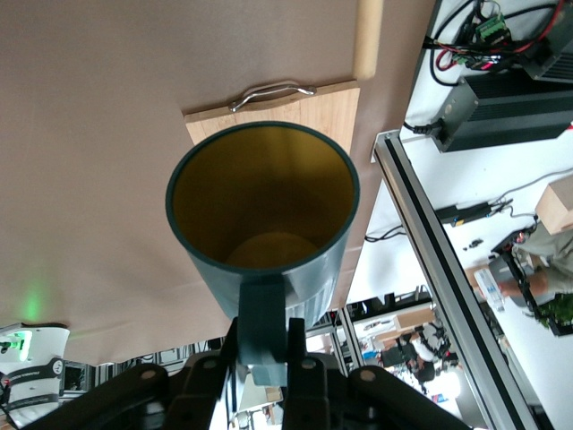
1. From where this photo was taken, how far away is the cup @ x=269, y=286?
Roughly 135 mm.
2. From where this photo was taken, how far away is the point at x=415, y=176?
Roughly 560 mm.
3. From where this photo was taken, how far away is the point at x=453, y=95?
Roughly 548 mm.
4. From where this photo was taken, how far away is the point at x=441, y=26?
Roughly 441 mm.
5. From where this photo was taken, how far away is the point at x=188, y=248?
Roughly 137 mm.
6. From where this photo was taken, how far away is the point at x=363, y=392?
Roughly 103 mm.
